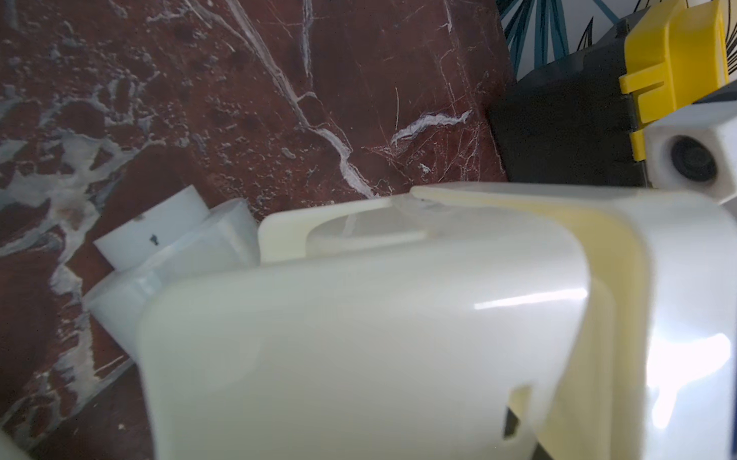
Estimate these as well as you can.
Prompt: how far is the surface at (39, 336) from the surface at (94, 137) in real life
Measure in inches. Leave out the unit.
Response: 3.2

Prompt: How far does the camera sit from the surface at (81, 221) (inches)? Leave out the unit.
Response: 5.9

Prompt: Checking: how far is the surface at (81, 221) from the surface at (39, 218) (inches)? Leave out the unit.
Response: 0.5

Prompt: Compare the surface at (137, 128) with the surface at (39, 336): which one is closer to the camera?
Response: surface at (39, 336)

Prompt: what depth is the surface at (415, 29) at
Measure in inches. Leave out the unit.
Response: 11.9

